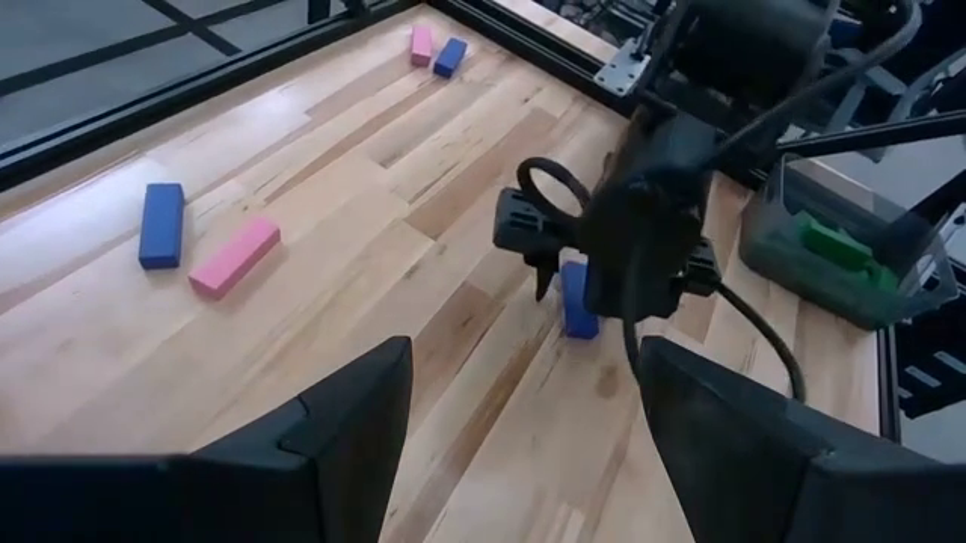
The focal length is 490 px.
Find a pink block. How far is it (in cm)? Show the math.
Location: (213, 278)
Opposite edges: (198, 292), (271, 221)
Size in the image = √((271 - 198)² + (292 - 221)²) = 102 px
True size ≈ 7.8 cm
Distance = focal length × true size / size in the image = 490 × 7.8 / 102 = 37.5 cm
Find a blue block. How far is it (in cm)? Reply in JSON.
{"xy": [159, 255], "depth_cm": 35.8}
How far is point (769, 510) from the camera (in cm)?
6.6
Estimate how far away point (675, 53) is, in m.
0.282
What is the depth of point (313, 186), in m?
0.456
